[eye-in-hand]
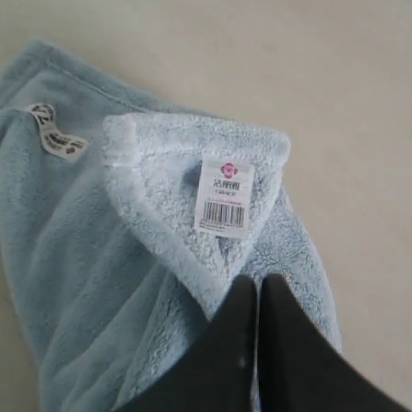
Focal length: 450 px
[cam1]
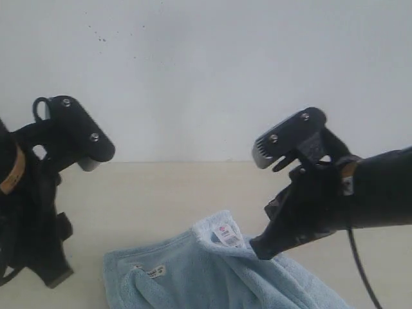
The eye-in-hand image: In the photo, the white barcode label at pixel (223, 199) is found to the left of the gripper.
